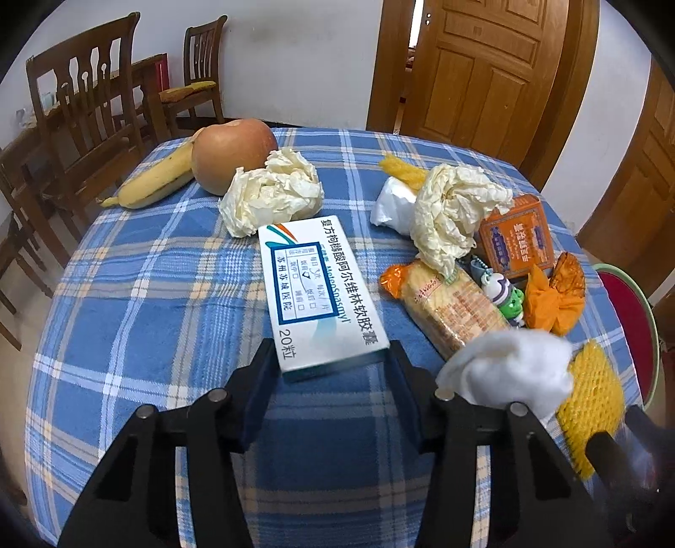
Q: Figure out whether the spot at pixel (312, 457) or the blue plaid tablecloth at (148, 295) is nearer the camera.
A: the spot at pixel (312, 457)
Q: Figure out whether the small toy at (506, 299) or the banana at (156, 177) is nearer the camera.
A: the small toy
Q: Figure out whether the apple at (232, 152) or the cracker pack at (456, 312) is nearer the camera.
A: the cracker pack
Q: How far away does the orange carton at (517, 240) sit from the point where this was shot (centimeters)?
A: about 13.1 centimeters
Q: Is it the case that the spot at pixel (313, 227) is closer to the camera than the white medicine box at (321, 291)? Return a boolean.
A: false
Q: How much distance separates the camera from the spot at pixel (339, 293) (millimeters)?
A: about 121 millimeters
